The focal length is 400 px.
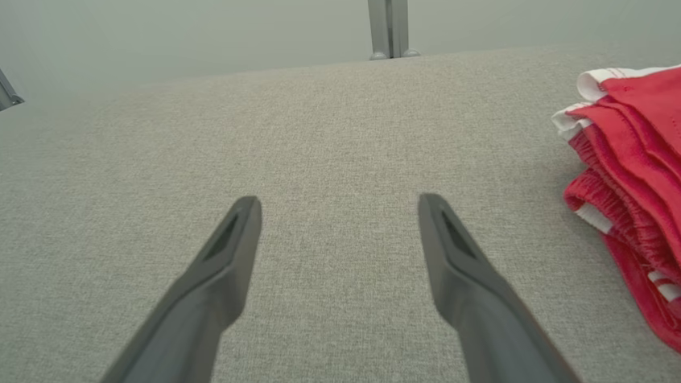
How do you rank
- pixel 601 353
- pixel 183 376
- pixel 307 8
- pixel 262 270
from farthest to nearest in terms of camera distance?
pixel 307 8, pixel 262 270, pixel 601 353, pixel 183 376

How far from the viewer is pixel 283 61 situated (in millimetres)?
886

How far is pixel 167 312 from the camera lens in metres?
0.073

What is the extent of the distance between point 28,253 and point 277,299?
8.30 inches

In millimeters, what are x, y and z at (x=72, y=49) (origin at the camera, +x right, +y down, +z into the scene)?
(-656, -348, 922)

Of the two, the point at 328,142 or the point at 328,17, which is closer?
the point at 328,142

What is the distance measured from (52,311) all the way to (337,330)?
0.190 m

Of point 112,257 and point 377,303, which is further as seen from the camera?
point 112,257

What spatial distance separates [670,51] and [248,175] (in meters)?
0.445

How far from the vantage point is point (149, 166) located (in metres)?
0.351

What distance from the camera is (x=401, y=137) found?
32.9 cm

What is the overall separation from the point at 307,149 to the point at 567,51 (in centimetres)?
31.2

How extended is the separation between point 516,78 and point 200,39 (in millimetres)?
727

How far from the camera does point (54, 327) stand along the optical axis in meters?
0.244

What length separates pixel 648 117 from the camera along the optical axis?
0.629ft

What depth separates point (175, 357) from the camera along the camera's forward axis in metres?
0.065

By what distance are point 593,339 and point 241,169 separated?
25.7 cm

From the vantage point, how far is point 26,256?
0.291 m

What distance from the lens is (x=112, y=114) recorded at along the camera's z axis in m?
0.458

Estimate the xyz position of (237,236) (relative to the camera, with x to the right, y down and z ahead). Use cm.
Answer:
(-2.4, 1.0, 9.2)

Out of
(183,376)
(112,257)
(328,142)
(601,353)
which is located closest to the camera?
(183,376)

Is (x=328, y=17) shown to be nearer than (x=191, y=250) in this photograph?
No

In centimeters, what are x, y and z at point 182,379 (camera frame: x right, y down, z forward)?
(-2.5, 3.0, 6.4)
